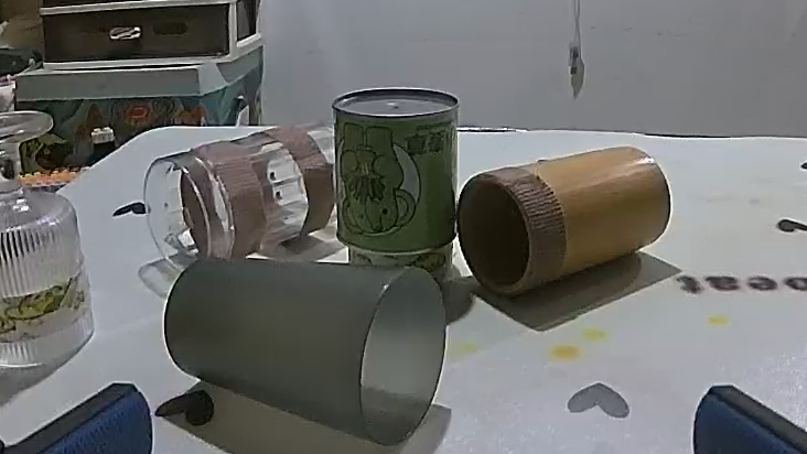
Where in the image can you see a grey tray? Not in view
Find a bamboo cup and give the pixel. (563, 218)
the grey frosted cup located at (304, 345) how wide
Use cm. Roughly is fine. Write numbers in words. Seven centimetres
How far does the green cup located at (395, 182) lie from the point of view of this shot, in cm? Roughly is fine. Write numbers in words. Forty-five centimetres
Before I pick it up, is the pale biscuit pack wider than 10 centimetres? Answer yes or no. No pale biscuit pack in this image
